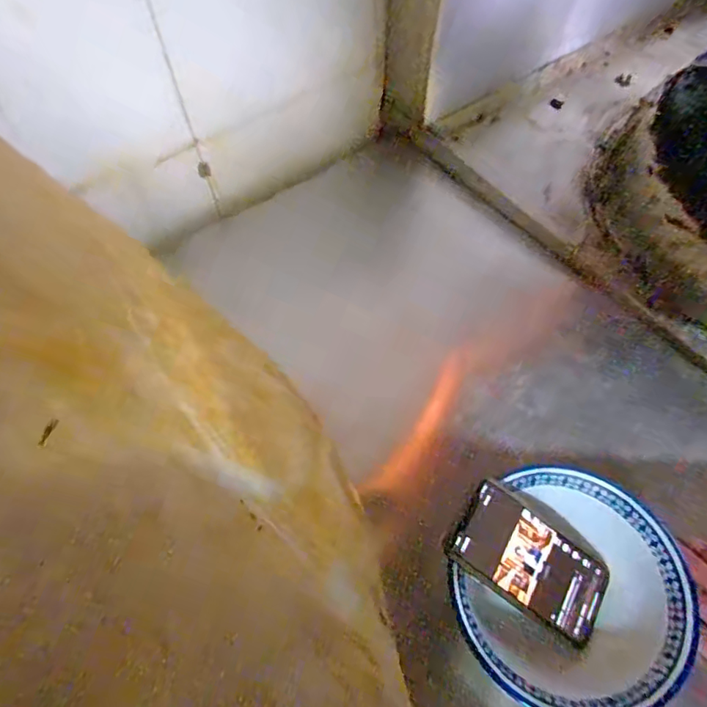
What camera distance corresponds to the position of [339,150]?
800mm

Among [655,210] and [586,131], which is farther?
[586,131]

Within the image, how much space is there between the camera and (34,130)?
596 mm

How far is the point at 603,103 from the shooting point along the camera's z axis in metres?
0.860

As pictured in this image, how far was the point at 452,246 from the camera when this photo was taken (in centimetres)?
79.5

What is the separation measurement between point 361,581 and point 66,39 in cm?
65.1

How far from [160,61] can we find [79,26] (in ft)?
0.299

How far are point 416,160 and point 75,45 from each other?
0.478 m

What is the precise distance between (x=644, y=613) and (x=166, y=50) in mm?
787

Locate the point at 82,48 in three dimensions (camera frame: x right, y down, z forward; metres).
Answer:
(-0.305, -0.344, 0.576)

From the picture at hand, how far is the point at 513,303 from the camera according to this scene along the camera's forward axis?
2.554 feet

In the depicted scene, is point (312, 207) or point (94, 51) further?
point (312, 207)

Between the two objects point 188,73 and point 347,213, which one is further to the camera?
point 347,213

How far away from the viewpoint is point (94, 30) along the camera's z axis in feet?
1.868

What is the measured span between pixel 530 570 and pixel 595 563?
6.7 cm

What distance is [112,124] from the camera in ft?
2.110

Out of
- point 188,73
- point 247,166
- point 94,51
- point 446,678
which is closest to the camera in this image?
point 446,678

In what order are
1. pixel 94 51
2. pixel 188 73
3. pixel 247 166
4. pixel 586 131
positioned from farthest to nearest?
pixel 586 131
pixel 247 166
pixel 188 73
pixel 94 51

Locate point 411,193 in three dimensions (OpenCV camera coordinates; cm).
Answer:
(9.3, -25.8, 82.7)

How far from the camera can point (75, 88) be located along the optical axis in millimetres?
596

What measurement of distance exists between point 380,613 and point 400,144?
66.2 cm

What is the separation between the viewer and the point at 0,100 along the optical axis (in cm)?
56.0

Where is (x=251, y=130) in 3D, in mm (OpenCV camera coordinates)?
(-146, -321, 736)
